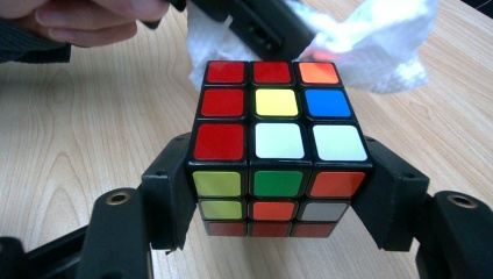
Between the tabletop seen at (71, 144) and the puzzle cube, the one closer to the camera is the puzzle cube.
To grasp the puzzle cube, the gripper must open about 4.8 centimetres.
The vector from the puzzle cube seen at (277, 144) to the tabletop has a length of 17.9 centimetres.
